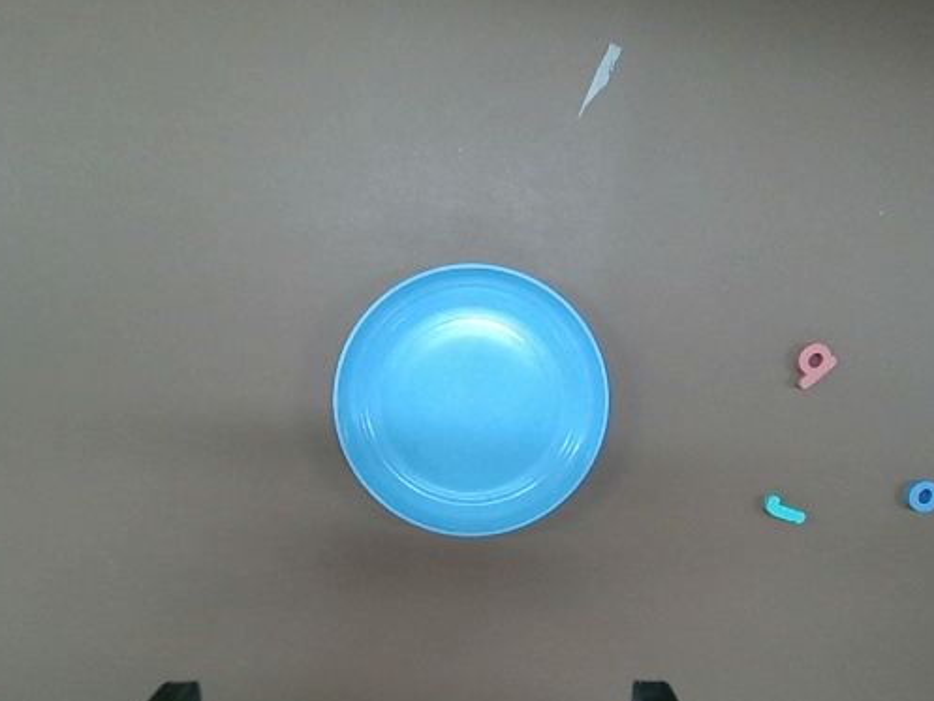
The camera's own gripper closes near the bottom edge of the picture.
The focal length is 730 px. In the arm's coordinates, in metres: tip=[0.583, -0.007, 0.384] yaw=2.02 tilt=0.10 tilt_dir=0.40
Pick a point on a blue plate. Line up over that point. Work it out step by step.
Blue plate: at (472, 384)
Spot straight below the gripper: (453, 409)
Gap right in the picture ≈ 0.014 m
Gap up in the picture ≈ 0.019 m
Picture right, in the arm's axes = (cos(yaw), sin(yaw)) = (cos(2.02), sin(2.02)) = (-0.434, 0.901)
Picture up, in the arm's axes = (-sin(yaw), cos(yaw)) = (-0.901, -0.434)
Move = gap right · picture right + gap up · picture up = 0.014 · (-0.434, 0.901) + 0.019 · (-0.901, -0.434) = (-0.023, 0.004) m
New position = tip + move = (0.583, -0.007) + (-0.023, 0.004) = (0.560, -0.003) m
Distance to move = √((-0.023)² + 0.004²) = 0.023 m
Lined up before moving (within 0.02 m)? 0.023 ≥ 0.02, so no
